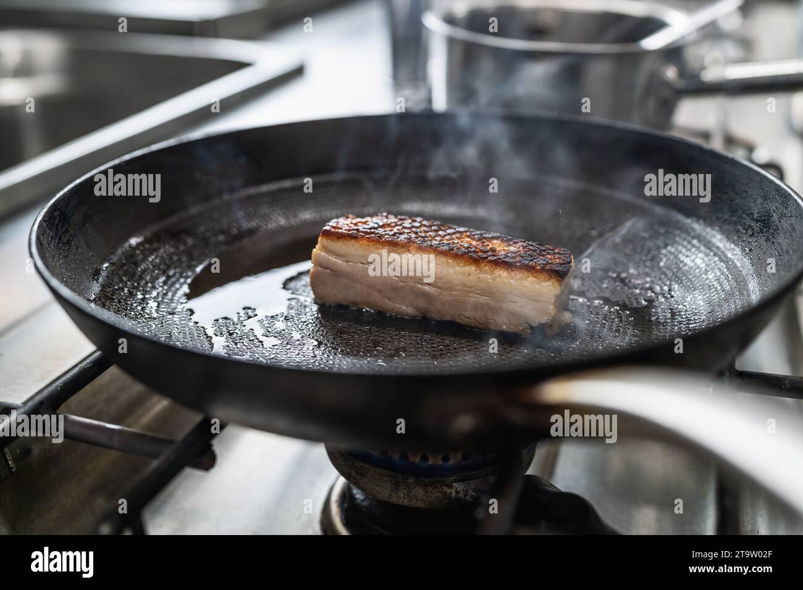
Figure out the length of the gas burner located at 446,494. Measure in cm. Answer in a sentence.
Answer: The actual length of the gas burner located at 446,494 is close to 9.5 cm.
Camera distance of the gas burner located at 446,494? Measure in cm. Answer in a sentence.
Answer: The camera sees the gas burner located at 446,494 at a depth of 40.1 cm.
